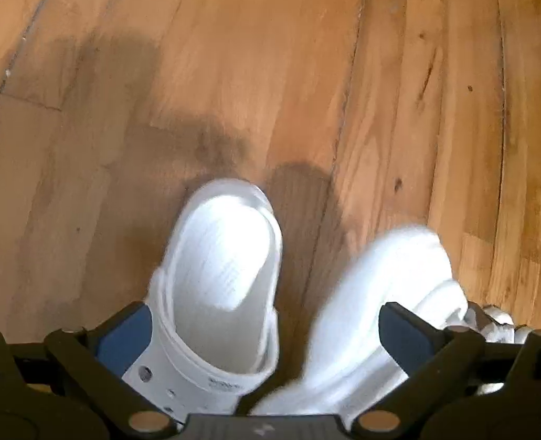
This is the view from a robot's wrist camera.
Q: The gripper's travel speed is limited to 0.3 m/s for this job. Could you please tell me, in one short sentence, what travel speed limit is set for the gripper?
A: The gripper's travel speed is limited to 0.3 m/s.
Q: Depth estimate for the wood floor at 205,49, please. Tell me briefly.
A: Estimated at 0.345m.
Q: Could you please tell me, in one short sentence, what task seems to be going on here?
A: A gripper seems to be handling or arranging white footwear on the floor.
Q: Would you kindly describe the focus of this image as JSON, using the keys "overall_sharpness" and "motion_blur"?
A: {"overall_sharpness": "soft", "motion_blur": true}
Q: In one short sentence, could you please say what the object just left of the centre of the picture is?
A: It appears to be a white clog-style shoe with a strap.
